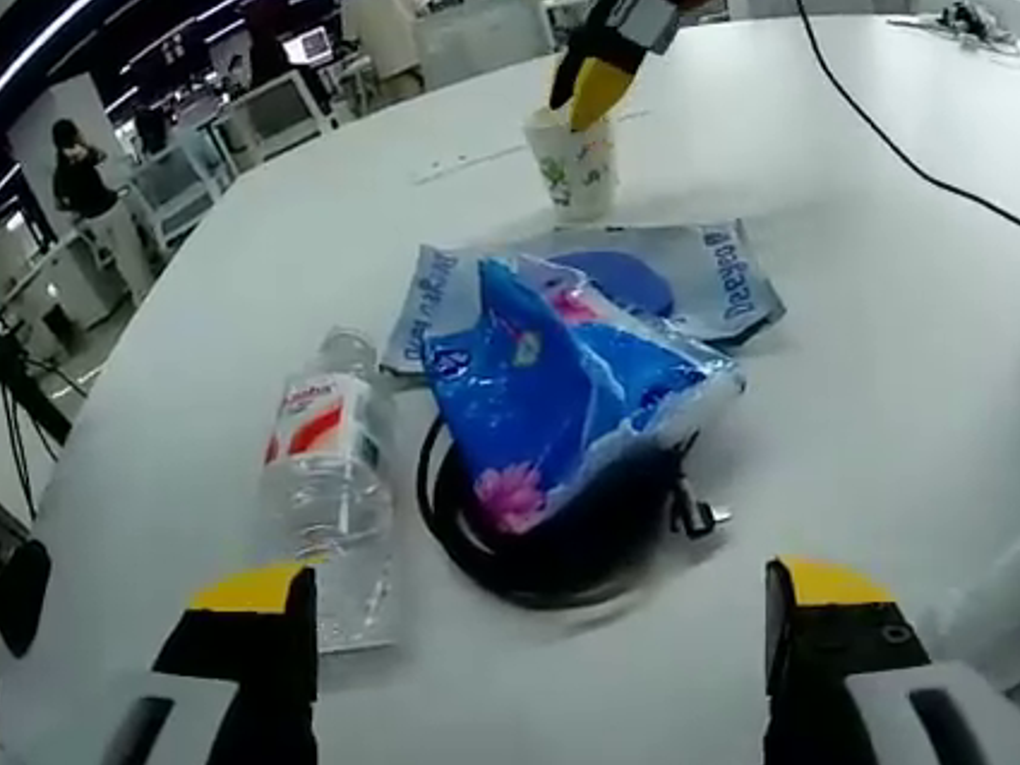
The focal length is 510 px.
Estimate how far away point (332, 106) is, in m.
2.414
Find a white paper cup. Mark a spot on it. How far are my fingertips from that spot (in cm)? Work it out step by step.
Where the fingertips would meet: at (531, 541), depth ≈ 12.4 cm
White paper cup: at (577, 161), depth ≈ 34.2 cm
Ahead = object depth - fingertip depth = 34.2 - 12.4 = 21.8 cm
Right of the fingertips ≈ 2.8 cm
Down from the fingertips ≈ -18.1 cm
Straight-line distance = sqrt(ahead^2 + right^2 + down^2) = sqrt(21.8^2 + 2.8^2 + (-18.1)^2) = 28.5 cm
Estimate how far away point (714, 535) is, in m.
0.177
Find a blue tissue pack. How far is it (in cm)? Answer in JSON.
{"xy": [565, 382], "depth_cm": 19.7}
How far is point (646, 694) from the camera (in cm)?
13.9
